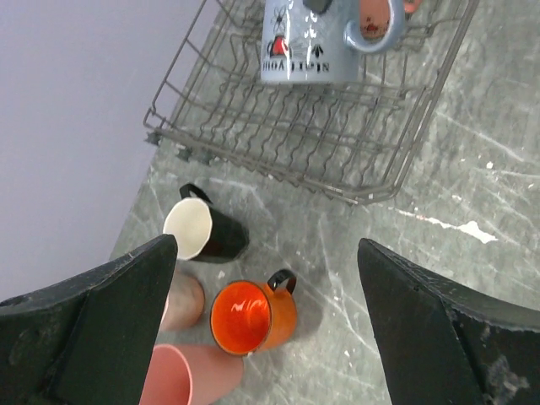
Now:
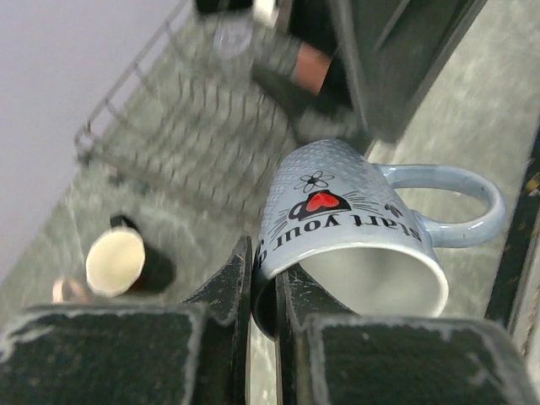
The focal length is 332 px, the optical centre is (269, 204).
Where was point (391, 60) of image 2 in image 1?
out of view
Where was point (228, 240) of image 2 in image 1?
[296, 200]
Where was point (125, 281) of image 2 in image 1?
[197, 245]
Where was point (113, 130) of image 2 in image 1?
[178, 108]
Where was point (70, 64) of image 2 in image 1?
[129, 51]
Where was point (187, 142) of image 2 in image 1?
[247, 107]
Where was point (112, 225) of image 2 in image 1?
[182, 196]
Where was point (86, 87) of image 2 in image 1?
[147, 70]
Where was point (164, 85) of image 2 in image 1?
[218, 54]
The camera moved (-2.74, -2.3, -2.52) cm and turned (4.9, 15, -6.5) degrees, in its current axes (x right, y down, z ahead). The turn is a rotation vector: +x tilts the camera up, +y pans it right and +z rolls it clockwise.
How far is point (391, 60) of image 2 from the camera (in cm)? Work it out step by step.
Match in image 1: out of view, so can't triangulate
Depth: about 12.5 cm
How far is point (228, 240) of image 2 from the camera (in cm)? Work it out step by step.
Match in image 1: (296, 200)
Lens distortion: small
Without the rotation = (296, 200) rotated by (-4.9, -15, 6.5) degrees = (207, 227)
Shift in x = 207 - 228 = -21 px
Pixels from centre = 207 - 269 = -62 px
Depth = (focal length * move right - pixels from centre * move ahead) / shift = (332 * (-2.74) - (-62) * (-2.52)) / (-21) = (-909.68 - 156.24) / (-21) = -1065.92 / (-21) = 50.8 cm
